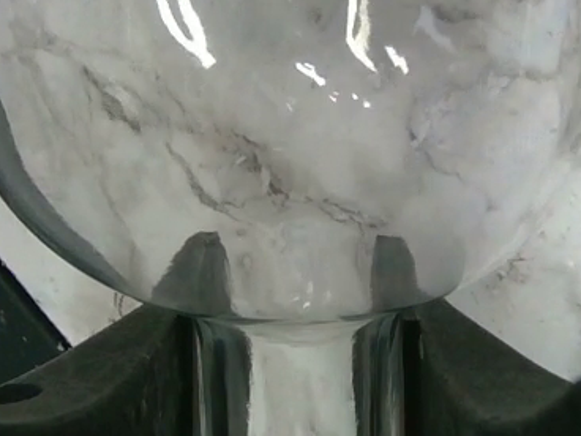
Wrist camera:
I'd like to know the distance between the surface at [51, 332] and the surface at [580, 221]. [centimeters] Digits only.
19.2
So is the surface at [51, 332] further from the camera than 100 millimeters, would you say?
yes
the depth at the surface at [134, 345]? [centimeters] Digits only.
9.4
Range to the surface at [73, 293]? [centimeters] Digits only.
25.6
